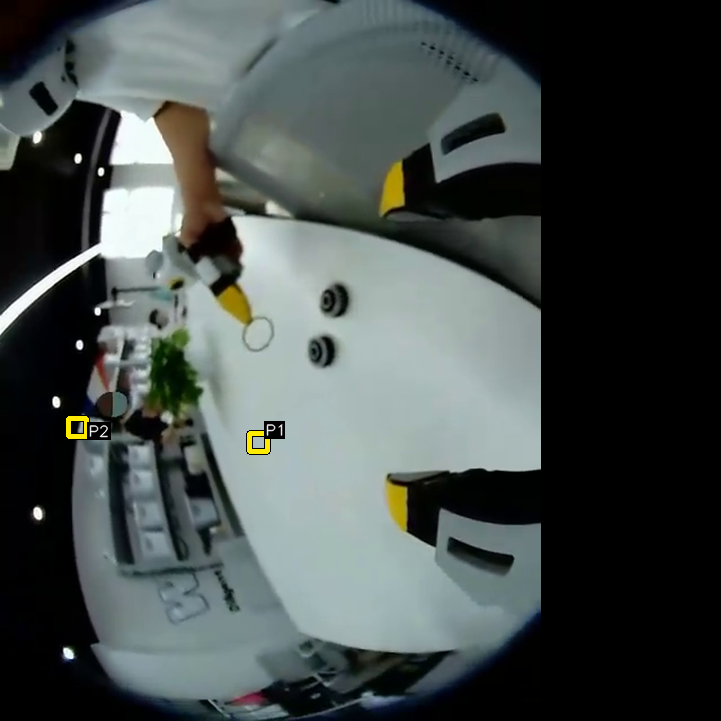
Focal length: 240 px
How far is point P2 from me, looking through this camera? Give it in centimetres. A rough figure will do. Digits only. 246
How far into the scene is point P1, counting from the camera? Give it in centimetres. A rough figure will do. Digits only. 59
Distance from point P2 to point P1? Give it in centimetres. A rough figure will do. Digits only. 353
